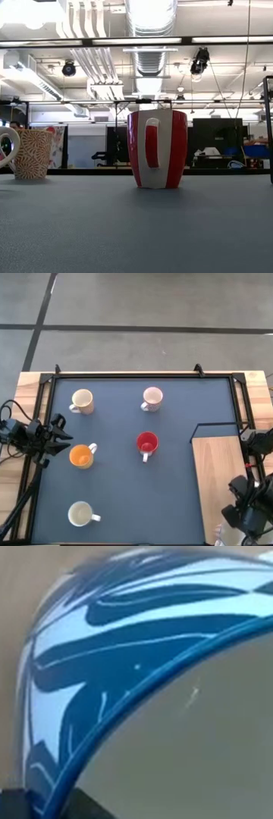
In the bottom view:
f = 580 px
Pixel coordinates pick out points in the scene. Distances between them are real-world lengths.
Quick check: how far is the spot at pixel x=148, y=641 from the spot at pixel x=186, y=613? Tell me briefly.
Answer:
About 0.8 cm.
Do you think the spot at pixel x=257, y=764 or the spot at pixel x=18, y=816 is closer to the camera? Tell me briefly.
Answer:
The spot at pixel x=18, y=816 is closer.
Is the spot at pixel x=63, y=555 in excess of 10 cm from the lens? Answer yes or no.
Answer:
Yes.
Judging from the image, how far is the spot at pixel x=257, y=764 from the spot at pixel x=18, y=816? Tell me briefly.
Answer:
roughly 7.5 cm
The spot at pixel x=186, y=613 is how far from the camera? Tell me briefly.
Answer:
10.1 cm.
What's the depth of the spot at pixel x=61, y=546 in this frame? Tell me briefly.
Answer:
18.7 cm from the camera.
